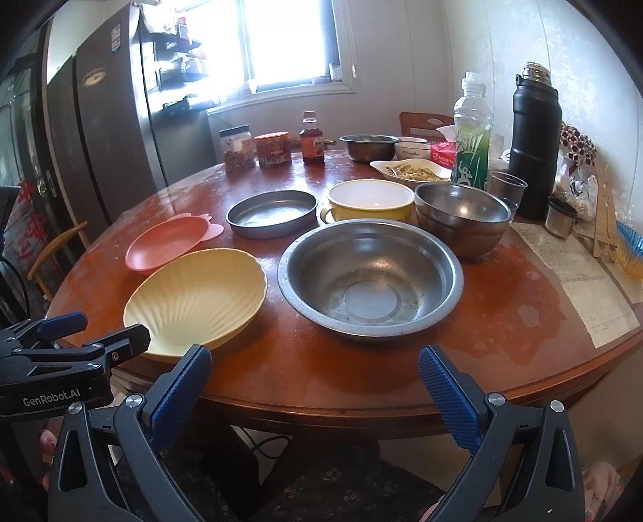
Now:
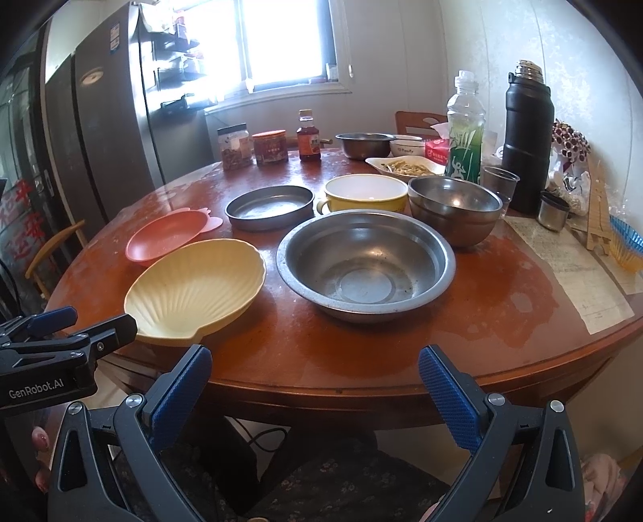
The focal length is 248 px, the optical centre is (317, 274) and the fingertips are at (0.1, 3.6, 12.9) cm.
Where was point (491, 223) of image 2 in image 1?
[500, 234]
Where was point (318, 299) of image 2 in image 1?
[321, 320]
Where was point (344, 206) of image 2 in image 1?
[349, 215]
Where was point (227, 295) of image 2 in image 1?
[228, 308]
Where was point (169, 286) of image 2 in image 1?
[169, 297]
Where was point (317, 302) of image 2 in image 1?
[320, 324]
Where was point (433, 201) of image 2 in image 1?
[440, 211]
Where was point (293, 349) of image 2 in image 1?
[296, 367]
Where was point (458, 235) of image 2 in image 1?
[465, 245]
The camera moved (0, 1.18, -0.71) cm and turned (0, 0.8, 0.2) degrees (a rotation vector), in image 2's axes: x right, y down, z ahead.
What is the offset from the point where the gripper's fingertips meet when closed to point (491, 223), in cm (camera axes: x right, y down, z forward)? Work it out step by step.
Same point in image 1: (500, 234)
Lens distortion: too large to triangulate
Depth: about 21.4 cm
Right of the camera: about 18.7 cm
Down from the camera: about -5.4 cm
From the fingertips = (right, down, depth) - fingertips = (18.7, -5.4, 21.4) - (0.1, 3.6, 12.9) = (18.6, -9.0, 8.5) cm
Between the fingers? no
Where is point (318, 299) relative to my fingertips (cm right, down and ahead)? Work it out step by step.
Same point in image 1: (321, 320)
Lens distortion: small
Corrected for the turn = (321, 320) rotated by (0, -0.8, -0.2) degrees = (318, 320)
Parallax in y = 320 - 299 = 21 px
Pixels from centre = 320 - 274 = 46 px
Depth = (focal length * move down - pixels from centre * move ahead) / parallax = (248 * 1.18 - 46 * (-0.71)) / 21 = (292.64 - (-32.66)) / 21 = 325.3 / 21 = 15.5 cm
Right of the camera = (x - centre x) * depth / focal length = (318 - 317) * 15.5 / 248 = 0.1 cm
Down from the camera = (y - centre y) * depth / focal length = (299 - 274) * 15.5 / 248 = 1.6 cm
From the fingertips = (right, down, depth) - fingertips = (0.1, 1.6, 15.5) - (0.1, 3.6, 12.9) = (0.0, -2.0, 2.6) cm
Between the fingers? no
